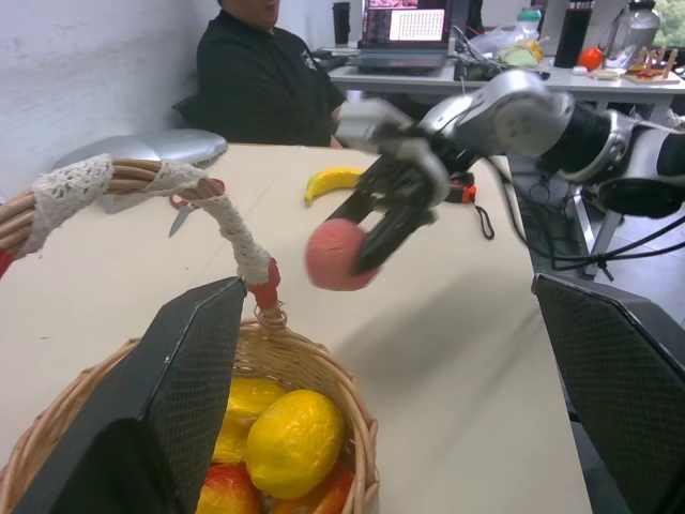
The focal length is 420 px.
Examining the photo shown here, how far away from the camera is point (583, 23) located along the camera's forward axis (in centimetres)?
139.4

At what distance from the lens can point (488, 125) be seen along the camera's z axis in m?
0.321

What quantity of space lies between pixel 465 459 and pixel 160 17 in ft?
3.897

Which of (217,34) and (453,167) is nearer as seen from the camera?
(453,167)

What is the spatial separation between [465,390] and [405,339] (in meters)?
0.074

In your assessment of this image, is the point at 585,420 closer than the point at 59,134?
Yes

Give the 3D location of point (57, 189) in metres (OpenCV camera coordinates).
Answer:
(-0.085, -0.022, 0.129)

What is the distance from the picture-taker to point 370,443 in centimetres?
21.6

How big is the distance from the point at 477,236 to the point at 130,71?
0.877 meters

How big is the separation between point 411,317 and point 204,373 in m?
0.372

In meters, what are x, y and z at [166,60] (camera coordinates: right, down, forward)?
(-0.437, -0.514, 1.085)

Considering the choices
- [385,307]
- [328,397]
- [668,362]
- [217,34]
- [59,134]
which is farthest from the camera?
[217,34]

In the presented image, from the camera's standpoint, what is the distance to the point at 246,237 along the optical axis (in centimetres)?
22.4

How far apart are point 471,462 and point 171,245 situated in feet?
1.494

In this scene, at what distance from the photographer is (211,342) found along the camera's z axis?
79 millimetres

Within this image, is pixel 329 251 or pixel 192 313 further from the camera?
pixel 329 251

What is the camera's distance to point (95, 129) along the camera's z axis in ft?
2.924

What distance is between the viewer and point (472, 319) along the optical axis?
425 mm

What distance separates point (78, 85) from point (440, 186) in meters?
0.856

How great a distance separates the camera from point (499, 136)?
0.328 m

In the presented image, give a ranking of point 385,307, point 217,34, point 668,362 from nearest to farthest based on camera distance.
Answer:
point 668,362, point 385,307, point 217,34

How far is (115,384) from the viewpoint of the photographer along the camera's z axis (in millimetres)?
62

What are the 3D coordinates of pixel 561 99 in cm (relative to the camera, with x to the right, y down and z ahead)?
(17.4, -12.4, 32.1)
